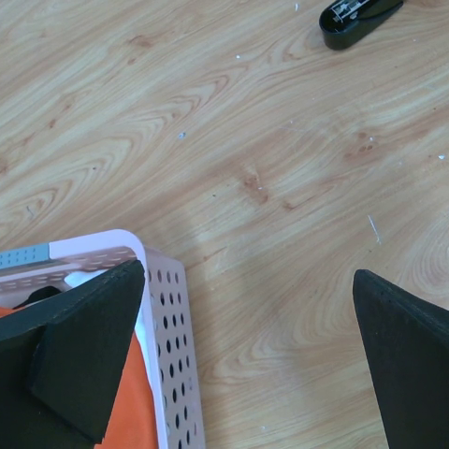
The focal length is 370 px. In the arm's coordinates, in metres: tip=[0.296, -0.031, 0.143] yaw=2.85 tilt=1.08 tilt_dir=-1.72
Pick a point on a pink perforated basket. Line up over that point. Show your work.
Pink perforated basket: pixel (2, 278)
Where the gripper would land: (291, 286)
Error right in the image ≈ -0.198 m
Error up in the image ≈ 0.000 m
Image right, in the arm's axes = (cos(yaw), sin(yaw)) = (cos(2.85), sin(2.85)) = (-0.958, 0.287)
Image up, in the arm's axes = (-sin(yaw), cos(yaw)) = (-0.287, -0.958)
Move = error right * image right + error up * image up = -0.198 * (-0.958, 0.287) + 0.000 * (-0.287, -0.958) = (0.190, -0.057) m
New position = tip + move = (0.296, -0.031) + (0.190, -0.057) = (0.486, -0.088) m
Distance to move = sqrt(0.190^2 + (-0.057)^2) = 0.198 m
Lined up before moving (within 0.02 m)? 0.198 >= 0.02, so no
